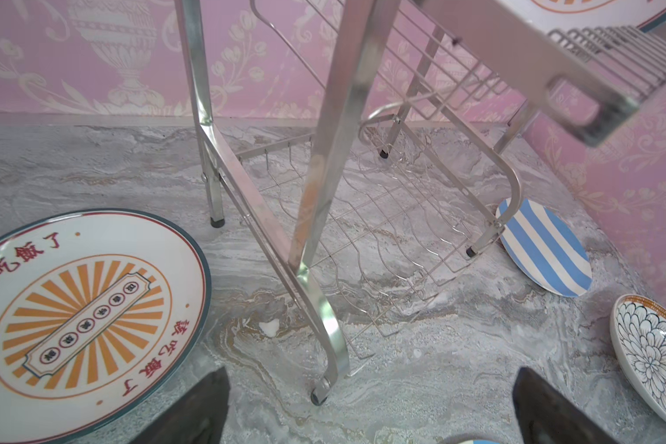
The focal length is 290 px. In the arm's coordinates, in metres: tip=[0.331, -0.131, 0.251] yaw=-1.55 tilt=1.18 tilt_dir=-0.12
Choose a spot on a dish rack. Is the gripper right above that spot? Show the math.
Dish rack: at (370, 223)
Going straight down, the gripper lands at: (284, 443)
Gap right in the picture ≈ 0.081 m
Gap up in the picture ≈ 0.259 m
Picture right, in the arm's axes = (cos(yaw), sin(yaw)) = (cos(-1.55), sin(-1.55)) = (0.021, -1.000)
Picture up, in the arm's axes = (-sin(yaw), cos(yaw)) = (1.000, 0.021)
Move = gap right × picture right + gap up × picture up = 0.081 × (0.021, -1.000) + 0.259 × (1.000, 0.021) = (0.261, -0.076) m
Goal = tip + move = (0.331, -0.131) + (0.261, -0.076) = (0.592, -0.207) m
Distance to move = √(0.261² + (-0.076)²) = 0.272 m
Lined up (within 0.02 m)? 0.272 ≥ 0.02, so no
